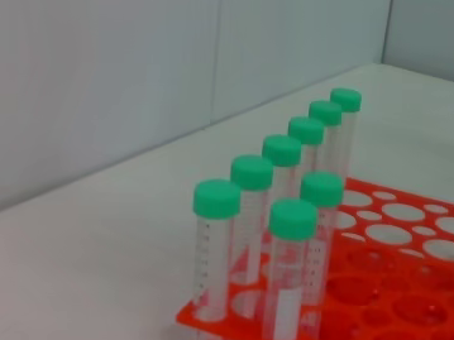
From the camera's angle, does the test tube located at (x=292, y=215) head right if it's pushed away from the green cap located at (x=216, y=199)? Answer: yes
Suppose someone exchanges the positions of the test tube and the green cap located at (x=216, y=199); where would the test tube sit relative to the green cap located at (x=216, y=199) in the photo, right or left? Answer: left
